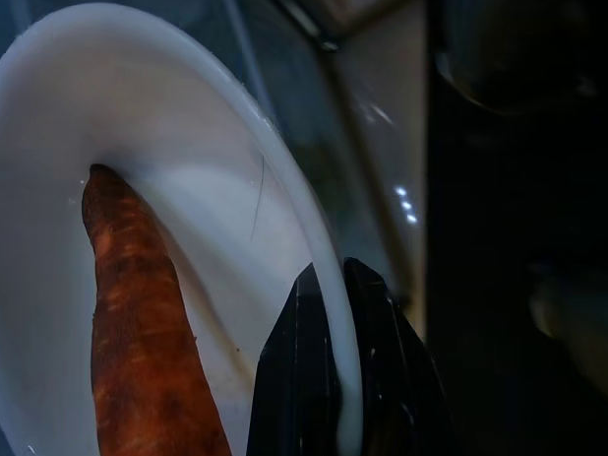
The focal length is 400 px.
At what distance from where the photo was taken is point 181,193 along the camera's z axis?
13.2cm

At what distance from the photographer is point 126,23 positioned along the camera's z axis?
7.8 cm

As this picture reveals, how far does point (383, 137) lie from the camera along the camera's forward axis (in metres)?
0.829

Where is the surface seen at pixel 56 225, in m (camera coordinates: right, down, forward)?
(-0.092, -0.001, 0.150)

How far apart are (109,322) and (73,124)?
0.064 m

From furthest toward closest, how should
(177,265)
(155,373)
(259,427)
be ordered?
(177,265) > (155,373) > (259,427)

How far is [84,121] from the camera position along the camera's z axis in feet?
0.405

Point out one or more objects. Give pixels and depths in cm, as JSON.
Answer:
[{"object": "white plate", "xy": [186, 186], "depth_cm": 13.0}]

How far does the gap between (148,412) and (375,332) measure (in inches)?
2.20

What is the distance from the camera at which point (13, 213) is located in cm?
14.0

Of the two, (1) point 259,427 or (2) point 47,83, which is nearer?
(1) point 259,427

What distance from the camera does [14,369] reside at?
14.8 centimetres

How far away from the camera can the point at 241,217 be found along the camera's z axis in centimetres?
12.1

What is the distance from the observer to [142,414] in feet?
0.292

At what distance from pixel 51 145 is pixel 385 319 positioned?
122 mm

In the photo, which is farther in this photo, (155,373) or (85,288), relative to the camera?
(85,288)

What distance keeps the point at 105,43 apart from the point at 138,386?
0.077 m

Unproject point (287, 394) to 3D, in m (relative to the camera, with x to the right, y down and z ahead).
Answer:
(-0.003, 0.026, 0.063)
